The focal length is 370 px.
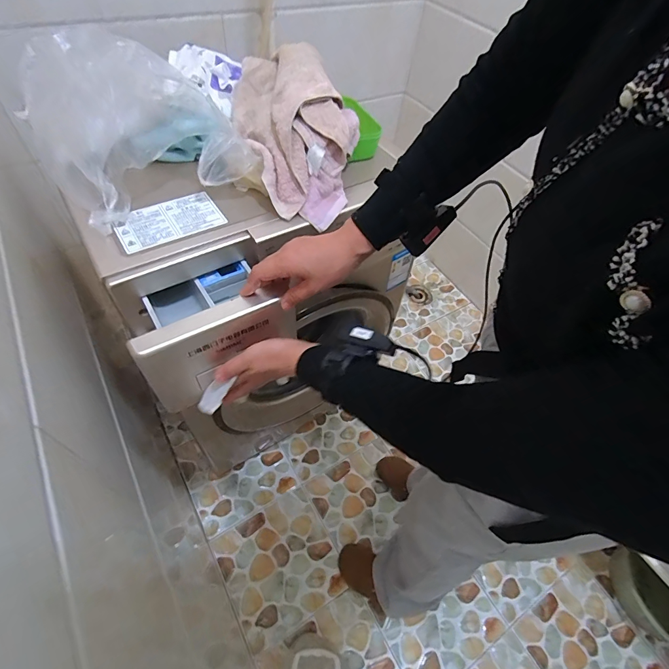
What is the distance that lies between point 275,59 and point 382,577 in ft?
3.884

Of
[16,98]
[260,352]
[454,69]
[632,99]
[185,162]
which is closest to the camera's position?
[632,99]

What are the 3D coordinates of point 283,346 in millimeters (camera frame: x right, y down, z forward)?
(-65, 15, 476)

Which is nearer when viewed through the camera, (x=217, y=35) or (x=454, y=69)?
(x=217, y=35)

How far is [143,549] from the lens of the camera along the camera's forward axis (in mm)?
1011

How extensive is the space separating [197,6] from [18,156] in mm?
646

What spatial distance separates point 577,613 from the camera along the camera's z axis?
101.8 centimetres

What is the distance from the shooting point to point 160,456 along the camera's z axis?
3.852 feet

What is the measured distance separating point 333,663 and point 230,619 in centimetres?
40.1

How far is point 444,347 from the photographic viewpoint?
149.4 cm

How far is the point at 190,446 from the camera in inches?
47.83

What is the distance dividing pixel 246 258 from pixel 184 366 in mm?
201

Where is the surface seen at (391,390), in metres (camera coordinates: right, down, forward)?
(0.062, 0.061, 0.410)

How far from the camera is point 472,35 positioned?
144.1 centimetres

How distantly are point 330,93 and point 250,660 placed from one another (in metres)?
1.231

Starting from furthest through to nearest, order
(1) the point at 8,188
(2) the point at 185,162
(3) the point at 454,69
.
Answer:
(3) the point at 454,69
(1) the point at 8,188
(2) the point at 185,162

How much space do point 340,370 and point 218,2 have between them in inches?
50.38

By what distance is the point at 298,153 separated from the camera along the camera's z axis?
1.873 feet

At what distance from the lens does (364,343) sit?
17.50 inches

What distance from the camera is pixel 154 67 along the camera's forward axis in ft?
1.815

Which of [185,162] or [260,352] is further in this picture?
[185,162]

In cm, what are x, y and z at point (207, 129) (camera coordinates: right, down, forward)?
(-20.2, -32.5, 59.4)

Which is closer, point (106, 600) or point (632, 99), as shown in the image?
point (632, 99)
